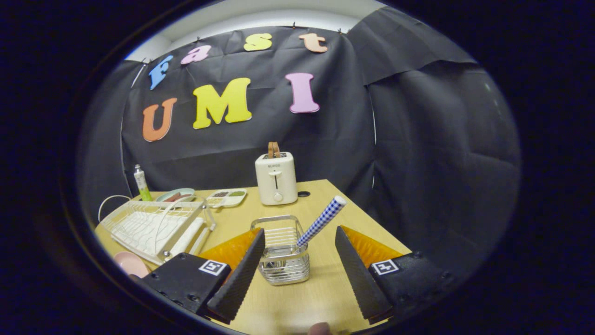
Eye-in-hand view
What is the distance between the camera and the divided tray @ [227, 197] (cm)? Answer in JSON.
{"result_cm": 51.9}
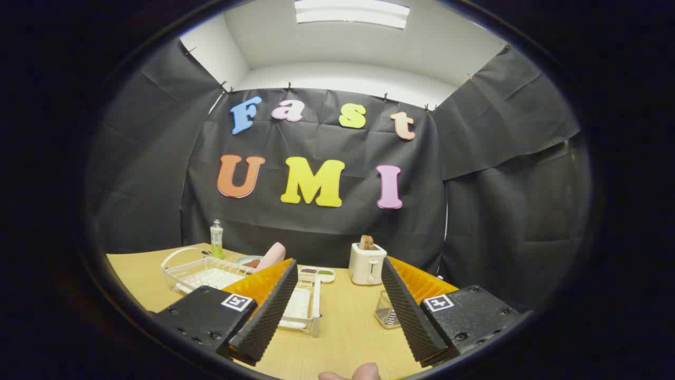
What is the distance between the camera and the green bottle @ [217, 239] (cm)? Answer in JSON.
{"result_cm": 54.8}
